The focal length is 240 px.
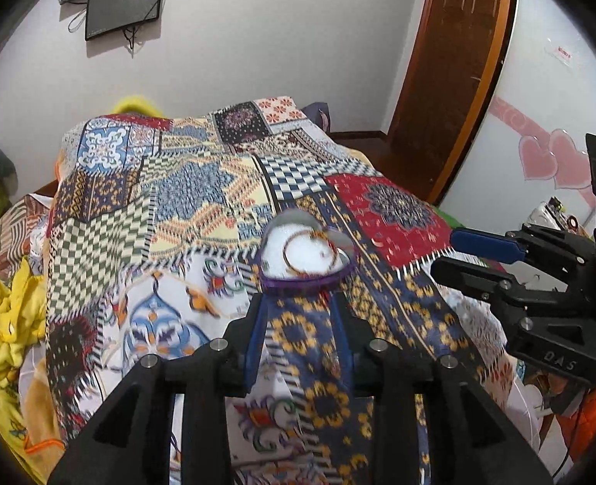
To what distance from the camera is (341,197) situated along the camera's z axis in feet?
1.087

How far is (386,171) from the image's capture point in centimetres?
166.3

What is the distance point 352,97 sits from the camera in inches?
62.10

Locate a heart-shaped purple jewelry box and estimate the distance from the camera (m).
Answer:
(305, 258), 0.242 m

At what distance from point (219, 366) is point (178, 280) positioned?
6.37 inches

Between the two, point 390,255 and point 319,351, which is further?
point 390,255

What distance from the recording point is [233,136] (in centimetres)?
59.8

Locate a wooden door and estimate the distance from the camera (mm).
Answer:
[449, 88], 1158 mm

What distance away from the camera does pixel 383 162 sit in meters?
1.753

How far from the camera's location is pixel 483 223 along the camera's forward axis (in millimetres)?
890

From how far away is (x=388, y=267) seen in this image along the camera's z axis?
25.3 centimetres

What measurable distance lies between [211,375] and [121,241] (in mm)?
258

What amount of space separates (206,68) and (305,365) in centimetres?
139.2

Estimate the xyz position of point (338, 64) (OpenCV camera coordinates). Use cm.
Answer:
(27.6, -123.6, 129.8)

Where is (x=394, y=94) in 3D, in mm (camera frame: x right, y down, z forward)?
(851, -1318, 1684)

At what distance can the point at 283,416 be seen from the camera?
0.420 feet

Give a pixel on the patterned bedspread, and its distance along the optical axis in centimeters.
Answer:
(176,207), 28.3 centimeters

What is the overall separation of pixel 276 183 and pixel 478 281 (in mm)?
290

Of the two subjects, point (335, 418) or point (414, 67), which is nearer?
point (335, 418)

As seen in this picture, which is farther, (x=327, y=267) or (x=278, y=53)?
(x=278, y=53)
